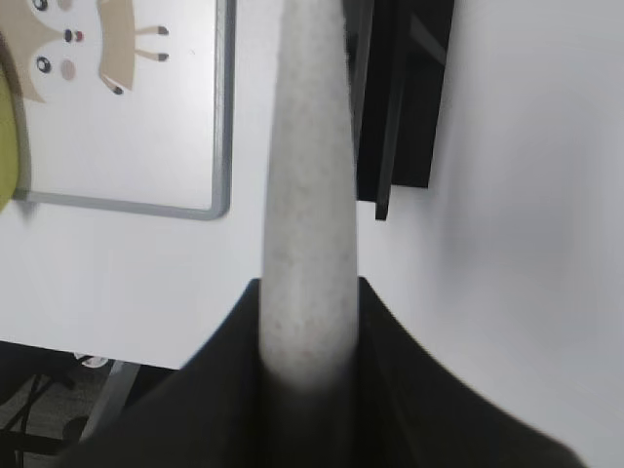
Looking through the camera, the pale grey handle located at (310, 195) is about 9 centimeters away.
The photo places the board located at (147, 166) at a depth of 33 centimeters.
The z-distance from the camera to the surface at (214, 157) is 33 centimeters.
